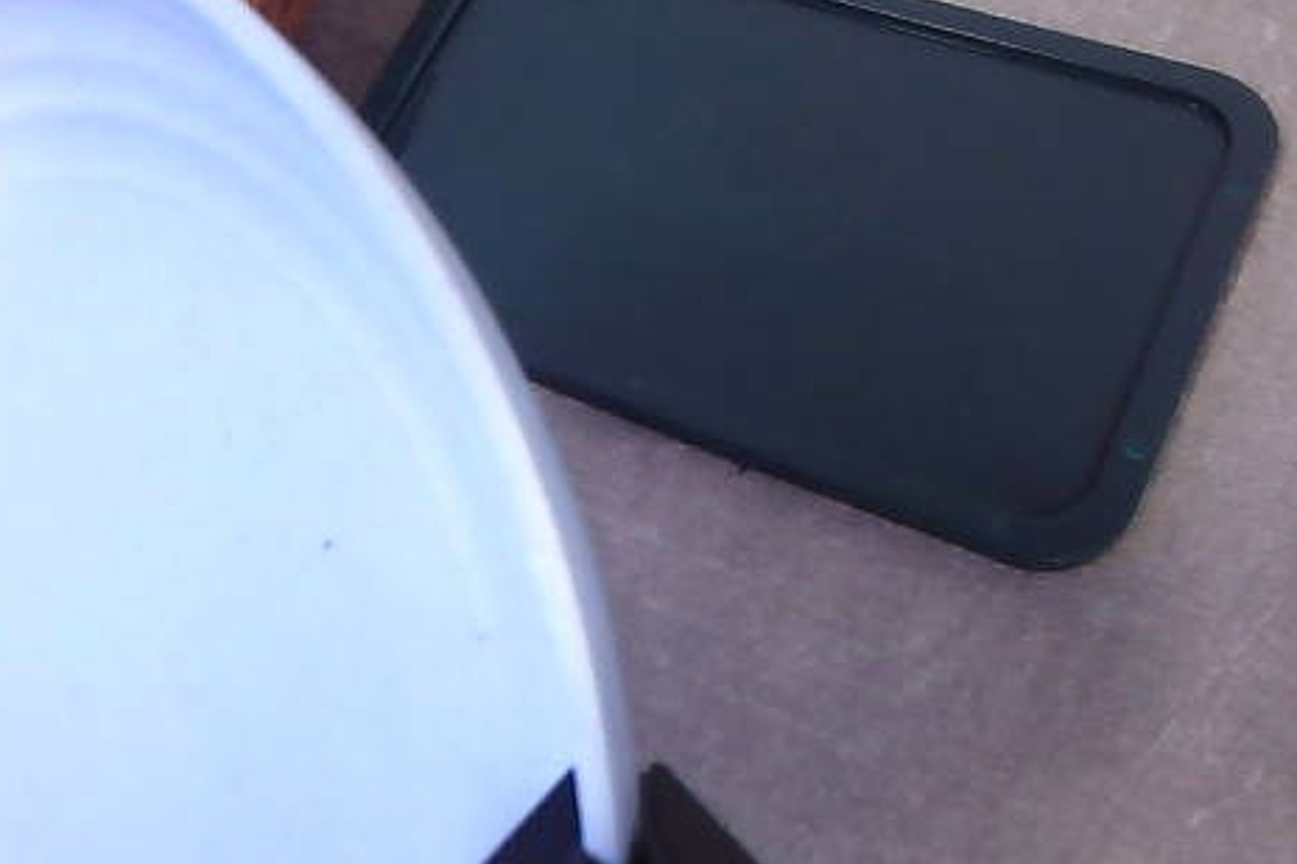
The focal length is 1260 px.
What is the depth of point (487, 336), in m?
0.11
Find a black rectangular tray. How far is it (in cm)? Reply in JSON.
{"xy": [890, 247], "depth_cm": 37.2}
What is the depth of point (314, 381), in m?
0.15
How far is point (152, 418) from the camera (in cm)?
16.7
